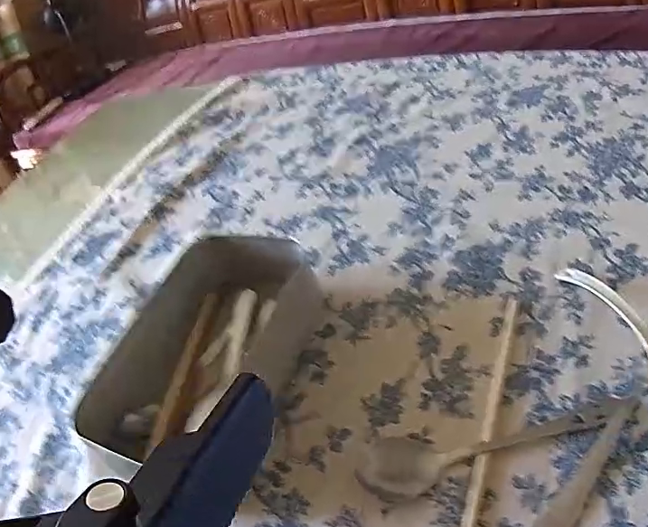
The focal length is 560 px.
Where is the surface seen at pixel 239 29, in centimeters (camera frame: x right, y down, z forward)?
(-30.8, -73.7, 168.5)

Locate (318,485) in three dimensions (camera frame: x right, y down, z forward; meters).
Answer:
(-0.009, 0.136, 0.328)

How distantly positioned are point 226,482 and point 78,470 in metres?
0.368

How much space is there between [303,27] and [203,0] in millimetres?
417

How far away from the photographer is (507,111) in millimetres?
603

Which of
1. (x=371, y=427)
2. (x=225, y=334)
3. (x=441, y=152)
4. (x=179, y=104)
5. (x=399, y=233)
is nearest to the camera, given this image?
(x=371, y=427)

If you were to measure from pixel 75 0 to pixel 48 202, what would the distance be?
145.1 centimetres

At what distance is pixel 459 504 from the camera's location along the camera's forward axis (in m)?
0.287

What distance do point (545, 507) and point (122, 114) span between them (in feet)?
3.368

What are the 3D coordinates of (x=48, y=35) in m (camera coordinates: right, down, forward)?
(-1.098, -0.802, 1.801)

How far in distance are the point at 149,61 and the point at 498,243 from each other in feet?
5.730

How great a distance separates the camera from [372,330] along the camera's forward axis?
41.1cm

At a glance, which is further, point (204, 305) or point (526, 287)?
point (204, 305)

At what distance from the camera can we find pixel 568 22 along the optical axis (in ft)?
3.561

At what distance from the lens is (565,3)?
1.175 meters

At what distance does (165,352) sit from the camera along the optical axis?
1.477 feet

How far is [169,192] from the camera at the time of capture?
2.264ft

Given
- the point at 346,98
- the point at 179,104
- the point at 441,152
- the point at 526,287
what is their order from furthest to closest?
the point at 179,104 > the point at 346,98 > the point at 441,152 > the point at 526,287

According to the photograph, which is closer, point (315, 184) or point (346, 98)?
point (315, 184)

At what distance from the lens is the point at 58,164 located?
948 mm

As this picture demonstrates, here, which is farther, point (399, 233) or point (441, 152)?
point (441, 152)

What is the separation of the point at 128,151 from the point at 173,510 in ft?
2.837

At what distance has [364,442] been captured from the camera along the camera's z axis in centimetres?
34.1
